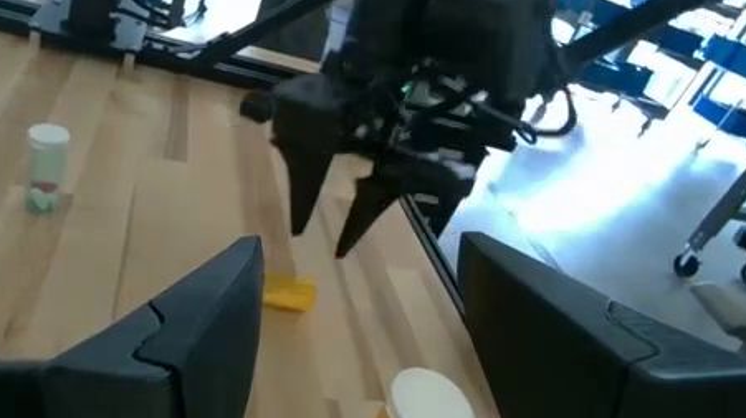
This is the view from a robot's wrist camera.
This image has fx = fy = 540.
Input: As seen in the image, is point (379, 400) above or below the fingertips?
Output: Below.
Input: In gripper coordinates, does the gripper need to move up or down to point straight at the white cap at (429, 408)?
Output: Down.
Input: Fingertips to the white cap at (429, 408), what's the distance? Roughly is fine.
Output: 19 cm.
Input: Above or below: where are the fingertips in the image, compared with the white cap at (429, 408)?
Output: Above.
